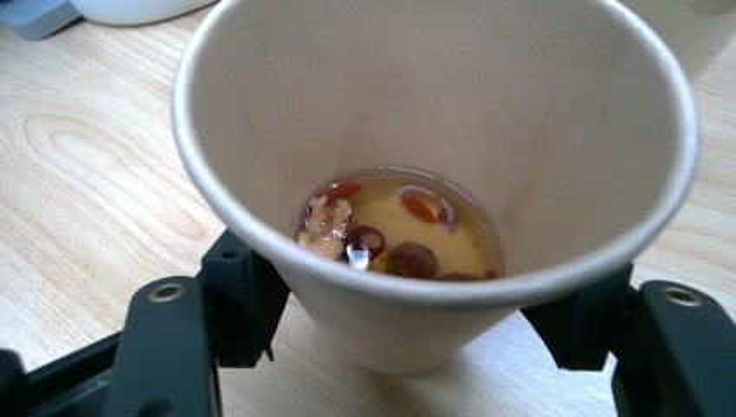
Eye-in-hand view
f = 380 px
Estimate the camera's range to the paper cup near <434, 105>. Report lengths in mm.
Looks like 104 mm.
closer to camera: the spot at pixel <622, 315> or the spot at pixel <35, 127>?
It looks like the spot at pixel <622, 315> is nearer.
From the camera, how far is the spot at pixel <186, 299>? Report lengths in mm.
Looks like 64 mm.
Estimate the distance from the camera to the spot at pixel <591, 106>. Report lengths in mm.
About 75 mm.
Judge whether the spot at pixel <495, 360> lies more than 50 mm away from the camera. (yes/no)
yes
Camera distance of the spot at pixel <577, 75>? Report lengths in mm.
It's about 77 mm away.
